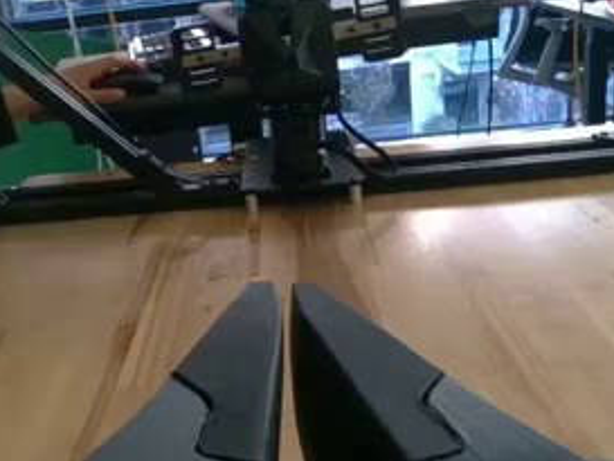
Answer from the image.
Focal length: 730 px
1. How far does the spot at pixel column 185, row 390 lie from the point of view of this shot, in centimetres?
around 7.2cm
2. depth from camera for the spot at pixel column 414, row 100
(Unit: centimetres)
around 343.7cm
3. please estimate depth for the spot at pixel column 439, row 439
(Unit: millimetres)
around 65mm
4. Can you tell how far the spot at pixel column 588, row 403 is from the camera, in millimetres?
around 424mm
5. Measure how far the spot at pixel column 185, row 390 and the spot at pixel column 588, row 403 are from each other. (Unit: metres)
around 0.396m
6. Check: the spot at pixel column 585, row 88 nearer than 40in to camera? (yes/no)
no
